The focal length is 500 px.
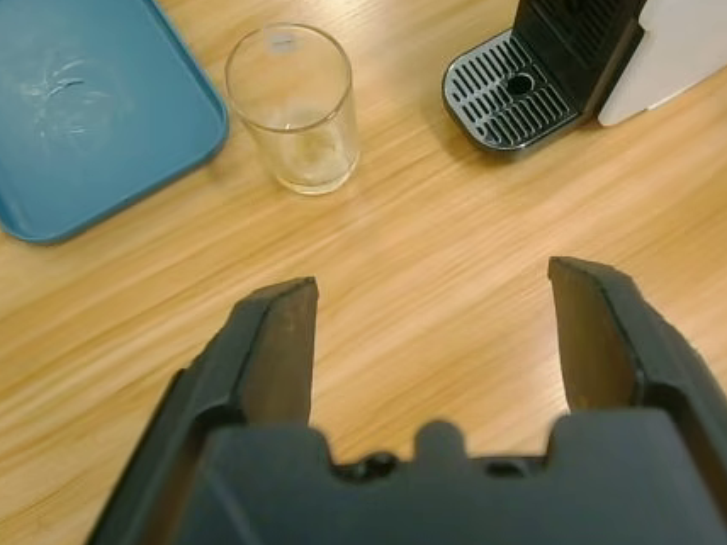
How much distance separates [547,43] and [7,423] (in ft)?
1.41

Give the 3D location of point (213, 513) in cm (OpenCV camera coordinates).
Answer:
(-1.5, 2.5, 5.2)

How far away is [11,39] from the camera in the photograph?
1.418 feet

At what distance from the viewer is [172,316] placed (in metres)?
0.35

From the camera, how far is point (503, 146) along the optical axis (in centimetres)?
34.8

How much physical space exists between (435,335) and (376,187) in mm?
115

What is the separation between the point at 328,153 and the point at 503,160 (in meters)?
0.13

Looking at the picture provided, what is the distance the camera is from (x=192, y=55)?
0.41m

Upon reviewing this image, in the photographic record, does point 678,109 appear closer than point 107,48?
Yes

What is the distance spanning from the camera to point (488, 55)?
367mm

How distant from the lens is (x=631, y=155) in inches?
14.22

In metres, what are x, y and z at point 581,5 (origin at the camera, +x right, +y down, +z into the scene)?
(0.127, -0.155, 0.295)

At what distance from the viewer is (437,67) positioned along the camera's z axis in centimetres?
39.7

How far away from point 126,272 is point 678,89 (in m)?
0.42

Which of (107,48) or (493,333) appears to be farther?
(107,48)

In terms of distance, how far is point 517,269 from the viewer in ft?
1.12

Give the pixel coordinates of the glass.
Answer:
(293,107)
